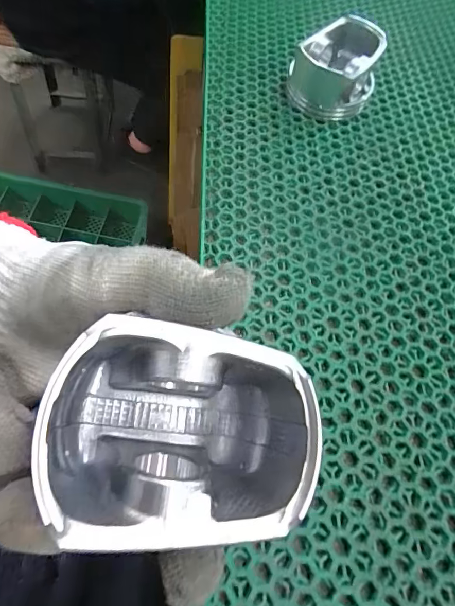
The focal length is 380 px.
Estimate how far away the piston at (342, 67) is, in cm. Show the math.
Edge pixels: (353, 14), (318, 120)
Physical span: about 9.9 cm
Span in the image = sqrt((353 - 318)^2 + (120 - 14)^2) = 112 px
Distance = focal length * physical span / span in the image = 380 * 9.9 / 112 = 33.6 cm
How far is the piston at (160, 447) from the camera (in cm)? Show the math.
Edge pixels: (32, 436), (323, 438)
Physical span: about 9.2 cm
Span in the image = sqrt((323 - 32)^2 + (438 - 436)^2) = 291 px
Distance = focal length * physical span / span in the image = 380 * 9.2 / 291 = 12.0 cm
